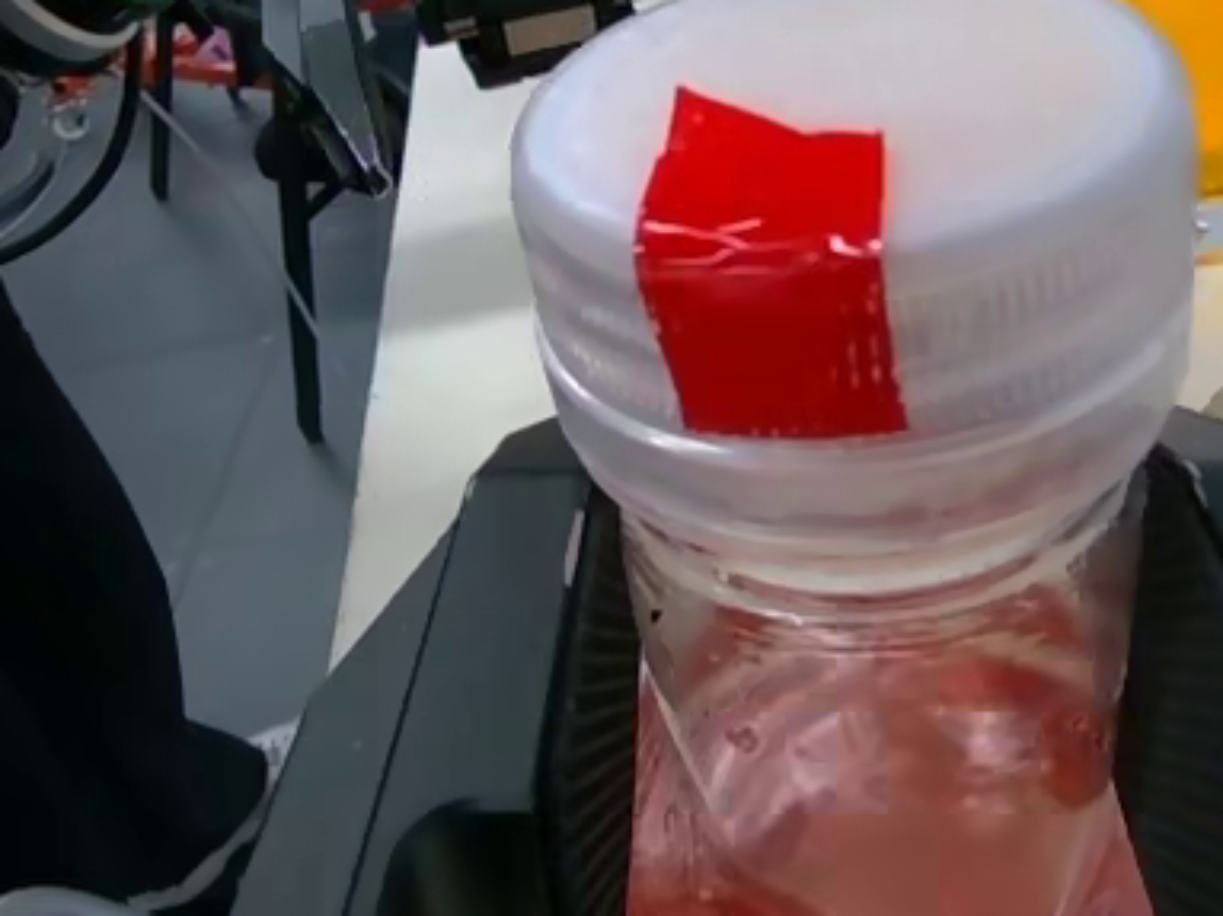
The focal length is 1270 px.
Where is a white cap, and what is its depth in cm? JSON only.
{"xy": [847, 247], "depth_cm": 5.6}
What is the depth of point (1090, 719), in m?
0.081
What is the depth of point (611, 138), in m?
0.066
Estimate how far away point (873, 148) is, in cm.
6.2
